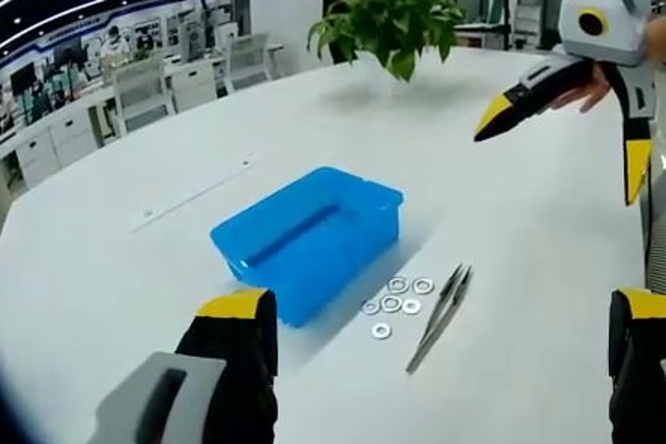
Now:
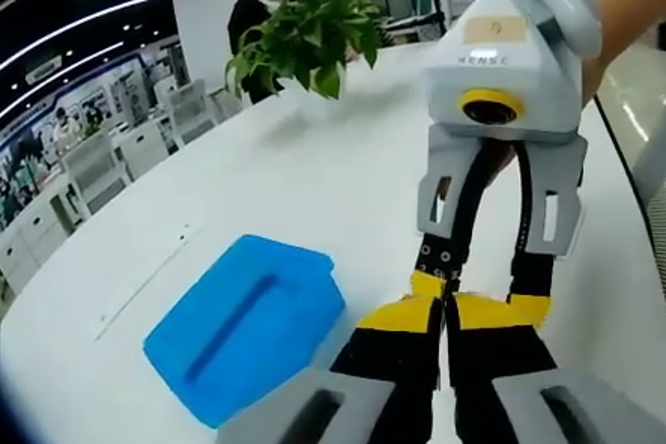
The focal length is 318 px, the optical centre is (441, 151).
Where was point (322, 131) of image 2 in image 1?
[385, 106]
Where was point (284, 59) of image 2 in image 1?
[368, 35]
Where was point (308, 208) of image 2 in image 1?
[373, 163]
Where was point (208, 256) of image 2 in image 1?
[271, 182]
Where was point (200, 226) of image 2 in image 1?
[265, 157]
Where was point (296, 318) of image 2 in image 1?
[366, 231]
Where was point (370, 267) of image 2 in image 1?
[423, 215]
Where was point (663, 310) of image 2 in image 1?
hidden
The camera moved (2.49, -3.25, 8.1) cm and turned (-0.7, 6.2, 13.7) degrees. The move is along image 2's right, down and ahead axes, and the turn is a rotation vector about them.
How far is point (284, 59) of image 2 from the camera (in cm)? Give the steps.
Match in image 1: (368, 35)
Lens distortion: too large to triangulate
Depth ≈ 59.7 cm
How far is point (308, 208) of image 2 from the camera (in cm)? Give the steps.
Match in image 1: (373, 163)
Lens distortion: too large to triangulate
Depth ≈ 39.1 cm
